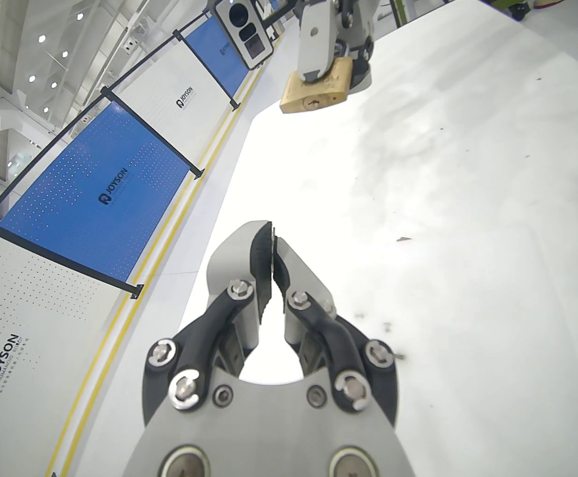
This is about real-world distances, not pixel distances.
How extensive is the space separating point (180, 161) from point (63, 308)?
1.719 meters

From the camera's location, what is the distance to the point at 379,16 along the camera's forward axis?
2.226m

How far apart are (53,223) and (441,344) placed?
2.224 m

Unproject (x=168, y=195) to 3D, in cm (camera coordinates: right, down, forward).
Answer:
(-126.2, -45.3, 224.0)

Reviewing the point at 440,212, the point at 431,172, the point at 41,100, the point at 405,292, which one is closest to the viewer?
the point at 405,292

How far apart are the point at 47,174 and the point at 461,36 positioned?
91.17 inches

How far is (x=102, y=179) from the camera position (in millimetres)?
1729

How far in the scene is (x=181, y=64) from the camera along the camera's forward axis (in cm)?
248.4

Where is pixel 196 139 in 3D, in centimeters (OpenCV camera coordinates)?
(-111.4, -120.1, 261.5)

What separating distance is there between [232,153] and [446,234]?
97.61 inches

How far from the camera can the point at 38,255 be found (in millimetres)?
1336

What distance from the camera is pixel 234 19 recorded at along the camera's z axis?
18.7cm

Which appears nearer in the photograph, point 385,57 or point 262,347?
point 262,347

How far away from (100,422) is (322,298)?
205.2cm

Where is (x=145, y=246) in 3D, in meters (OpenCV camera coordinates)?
(-1.347, 0.073, 1.989)

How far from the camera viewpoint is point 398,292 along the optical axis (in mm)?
212

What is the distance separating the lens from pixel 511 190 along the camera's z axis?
20.7 centimetres

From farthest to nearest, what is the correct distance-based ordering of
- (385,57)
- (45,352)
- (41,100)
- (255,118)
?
(41,100) → (45,352) → (255,118) → (385,57)

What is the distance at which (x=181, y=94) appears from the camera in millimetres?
2452

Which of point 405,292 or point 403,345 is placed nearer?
point 403,345

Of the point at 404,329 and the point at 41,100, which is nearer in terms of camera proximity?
the point at 404,329

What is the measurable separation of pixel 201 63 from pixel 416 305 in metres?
3.658

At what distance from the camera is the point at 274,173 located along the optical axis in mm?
456
